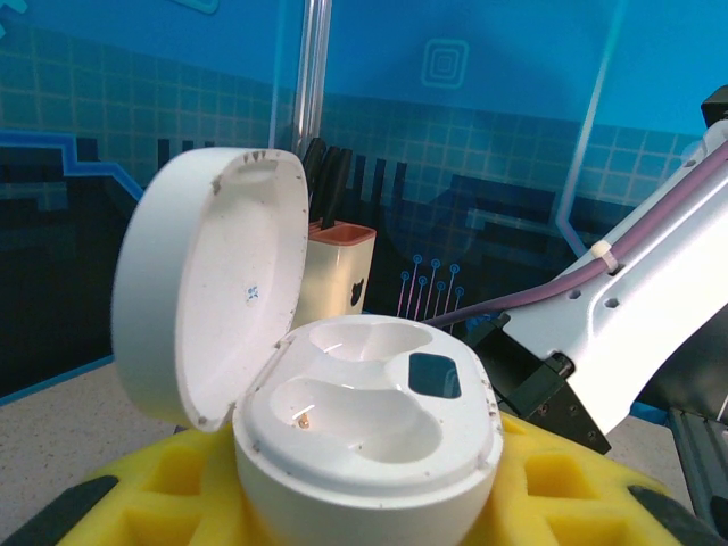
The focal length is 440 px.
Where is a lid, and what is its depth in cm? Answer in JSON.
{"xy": [213, 255], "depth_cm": 6.9}
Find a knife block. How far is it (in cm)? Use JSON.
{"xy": [339, 250], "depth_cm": 57.4}
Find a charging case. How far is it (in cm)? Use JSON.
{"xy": [367, 431], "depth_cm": 5.9}
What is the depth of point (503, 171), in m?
0.740
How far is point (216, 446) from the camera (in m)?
0.069
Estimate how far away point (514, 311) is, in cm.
23.7
